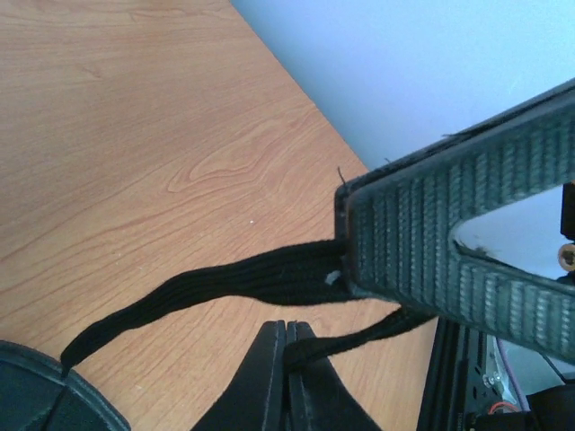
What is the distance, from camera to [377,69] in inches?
21.14

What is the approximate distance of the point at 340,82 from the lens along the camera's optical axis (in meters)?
0.57

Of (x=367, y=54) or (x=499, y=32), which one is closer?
(x=499, y=32)

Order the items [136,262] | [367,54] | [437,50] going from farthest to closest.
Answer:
[367,54] → [437,50] → [136,262]

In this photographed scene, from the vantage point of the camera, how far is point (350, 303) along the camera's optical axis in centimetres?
36.1

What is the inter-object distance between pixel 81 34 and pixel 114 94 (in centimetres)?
6.8

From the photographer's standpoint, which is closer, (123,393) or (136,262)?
(123,393)

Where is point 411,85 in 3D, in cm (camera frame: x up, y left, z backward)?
(19.8, -19.2, -52.5)

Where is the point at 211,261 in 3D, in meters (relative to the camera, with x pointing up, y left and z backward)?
(-0.035, 0.058, -0.280)

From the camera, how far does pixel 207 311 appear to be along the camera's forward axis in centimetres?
25.7

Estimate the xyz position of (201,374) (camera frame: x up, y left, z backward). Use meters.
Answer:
(-0.105, 0.055, -0.232)

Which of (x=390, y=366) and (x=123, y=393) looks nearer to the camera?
(x=123, y=393)

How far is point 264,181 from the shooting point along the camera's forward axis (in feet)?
1.21

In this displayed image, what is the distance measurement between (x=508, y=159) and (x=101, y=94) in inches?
12.65

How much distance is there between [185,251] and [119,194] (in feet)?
0.21

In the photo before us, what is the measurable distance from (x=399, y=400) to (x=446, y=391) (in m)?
0.09

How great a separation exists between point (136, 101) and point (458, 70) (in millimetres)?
430

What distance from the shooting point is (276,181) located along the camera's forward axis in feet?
1.25

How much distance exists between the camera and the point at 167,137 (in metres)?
0.32

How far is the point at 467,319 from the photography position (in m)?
0.05

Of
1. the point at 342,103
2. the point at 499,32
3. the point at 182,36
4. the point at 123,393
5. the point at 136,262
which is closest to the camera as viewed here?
the point at 123,393

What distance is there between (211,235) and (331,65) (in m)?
0.40

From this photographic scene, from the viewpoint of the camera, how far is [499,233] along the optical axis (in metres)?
0.56
